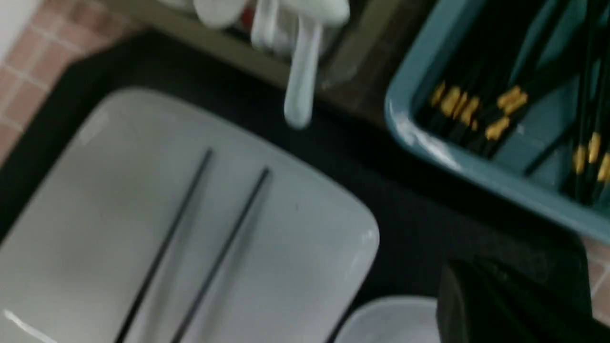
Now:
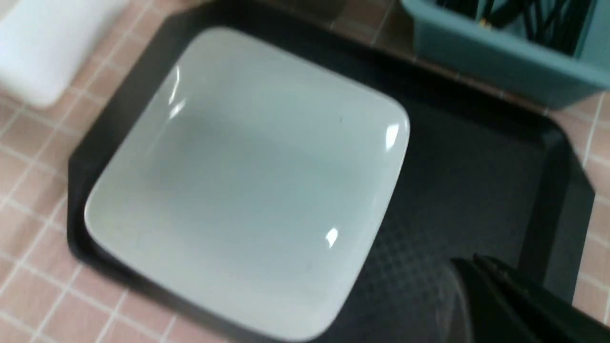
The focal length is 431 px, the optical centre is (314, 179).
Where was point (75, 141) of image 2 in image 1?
out of view
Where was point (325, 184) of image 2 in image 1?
[273, 302]
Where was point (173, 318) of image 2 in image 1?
out of view
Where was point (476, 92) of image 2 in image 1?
hidden
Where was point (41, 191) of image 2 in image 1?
out of view
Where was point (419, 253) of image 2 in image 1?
out of view
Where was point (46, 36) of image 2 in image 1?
out of view
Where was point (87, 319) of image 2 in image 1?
out of view
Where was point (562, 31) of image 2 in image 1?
out of view
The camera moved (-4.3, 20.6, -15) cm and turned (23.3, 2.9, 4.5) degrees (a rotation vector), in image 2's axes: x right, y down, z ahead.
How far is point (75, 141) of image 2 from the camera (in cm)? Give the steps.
Same point in image 1: out of view, so can't triangulate
Depth by eye ~ 41.7 cm
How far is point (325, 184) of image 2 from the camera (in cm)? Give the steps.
Same point in image 1: (273, 302)
Lens distortion: small
Without the rotation = (273, 302) rotated by (-23.3, -2.9, -4.5) degrees = (258, 537)
Parallax in y = 537 - 184 = 353 px
Pixels from centre = 537 - 179 = 358 px
Depth = (focal length * move down - pixels from centre * move ahead) / parallax = (431 * 20.6 - 358 * (-15)) / 353 = (8878.6 - (-5370)) / 353 = 14248.6 / 353 = 40.4 cm
